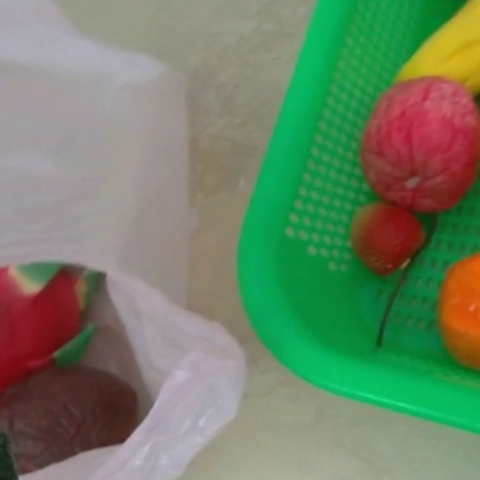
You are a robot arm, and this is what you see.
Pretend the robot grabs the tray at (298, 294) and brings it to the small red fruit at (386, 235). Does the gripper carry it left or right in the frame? right
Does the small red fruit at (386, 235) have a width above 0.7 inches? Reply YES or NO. YES
